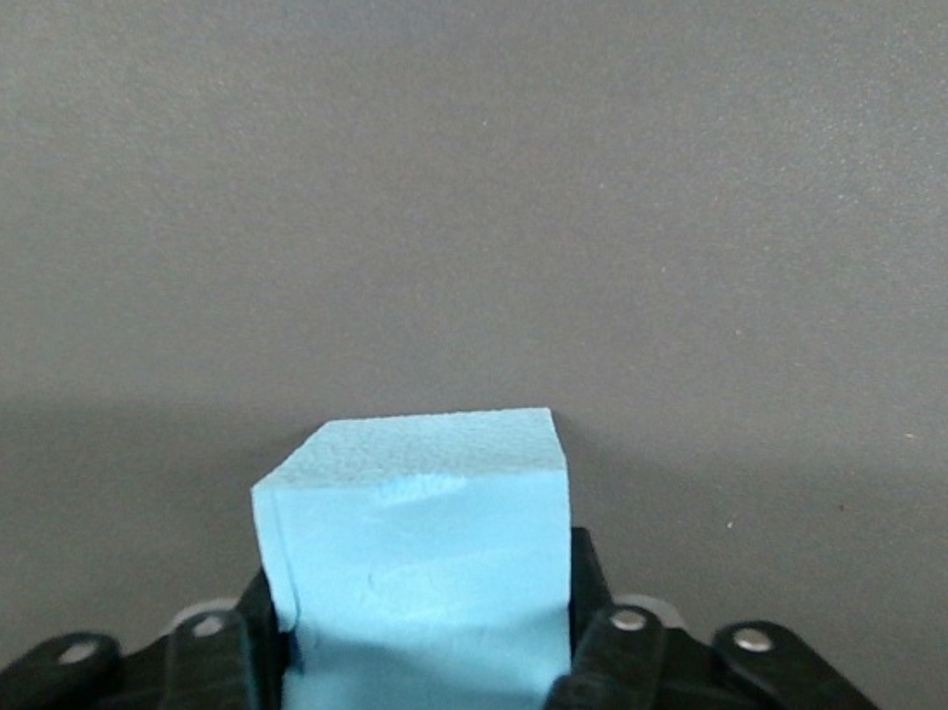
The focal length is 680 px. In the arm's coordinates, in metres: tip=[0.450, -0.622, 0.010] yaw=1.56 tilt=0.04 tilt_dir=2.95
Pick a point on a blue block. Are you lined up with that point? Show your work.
Blue block: at (415, 545)
Going straight down, the gripper lands at: (438, 589)
Error right in the picture: about -0.001 m
Error up in the picture: about 0.026 m
Picture right, in the arm's axes = (cos(yaw), sin(yaw)) = (cos(1.56), sin(1.56)) = (0.011, 1.000)
Picture up, in the arm's axes = (-sin(yaw), cos(yaw)) = (-1.000, 0.011)
Move = error right * picture right + error up * picture up = -0.001 * (0.011, 1.000) + 0.026 * (-1.000, 0.011) = (-0.026, -0.001) m
Goal = tip + move = (0.450, -0.622) + (-0.026, -0.001) = (0.424, -0.623) m
Distance to move = sqrt((-0.026)^2 + (-0.001)^2) = 0.026 m
Lined up (within 0.02 m)? 0.026 >= 0.02, so no
